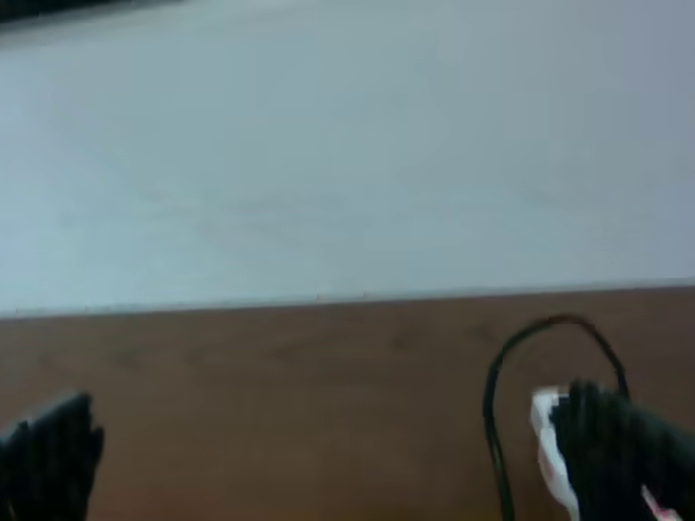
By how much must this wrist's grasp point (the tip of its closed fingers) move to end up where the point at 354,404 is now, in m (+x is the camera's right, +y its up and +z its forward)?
(0.013, -0.100, 0.346)

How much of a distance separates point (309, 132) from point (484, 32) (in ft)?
0.67

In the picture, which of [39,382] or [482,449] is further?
[39,382]

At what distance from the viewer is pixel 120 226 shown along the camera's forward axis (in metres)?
0.59

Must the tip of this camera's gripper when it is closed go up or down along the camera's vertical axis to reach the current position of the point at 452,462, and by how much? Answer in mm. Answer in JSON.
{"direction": "down", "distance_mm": 123}

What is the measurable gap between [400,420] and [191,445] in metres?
0.19

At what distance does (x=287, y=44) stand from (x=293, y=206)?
18.2 cm

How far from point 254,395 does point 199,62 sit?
1.184ft

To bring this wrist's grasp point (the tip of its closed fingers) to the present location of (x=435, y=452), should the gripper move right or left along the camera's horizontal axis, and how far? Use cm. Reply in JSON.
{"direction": "right", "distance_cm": 7.7}

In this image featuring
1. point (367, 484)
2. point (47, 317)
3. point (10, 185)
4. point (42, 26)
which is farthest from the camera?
point (47, 317)

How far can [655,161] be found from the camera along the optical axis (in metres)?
0.53

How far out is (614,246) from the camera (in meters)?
0.57

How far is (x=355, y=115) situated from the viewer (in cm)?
51.9

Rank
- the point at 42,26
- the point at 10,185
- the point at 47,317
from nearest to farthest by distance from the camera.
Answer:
the point at 42,26 → the point at 10,185 → the point at 47,317

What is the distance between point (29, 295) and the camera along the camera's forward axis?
0.65 meters

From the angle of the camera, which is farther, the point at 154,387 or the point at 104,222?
the point at 104,222

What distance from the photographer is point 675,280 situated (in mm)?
564

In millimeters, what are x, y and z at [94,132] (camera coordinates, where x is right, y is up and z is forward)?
(-304, 154, 540)

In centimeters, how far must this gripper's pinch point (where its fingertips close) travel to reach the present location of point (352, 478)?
30.7

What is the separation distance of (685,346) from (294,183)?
429 mm

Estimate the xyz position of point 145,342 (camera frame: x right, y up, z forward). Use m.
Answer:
(-0.254, -0.103, 0.573)

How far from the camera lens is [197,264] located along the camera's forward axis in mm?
614

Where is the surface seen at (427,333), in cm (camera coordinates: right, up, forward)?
(8.8, -8.1, 52.8)

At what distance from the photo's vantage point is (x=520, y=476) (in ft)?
1.17

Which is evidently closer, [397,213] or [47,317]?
[397,213]

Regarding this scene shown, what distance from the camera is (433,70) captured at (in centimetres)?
49.5

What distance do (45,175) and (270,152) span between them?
0.969 ft
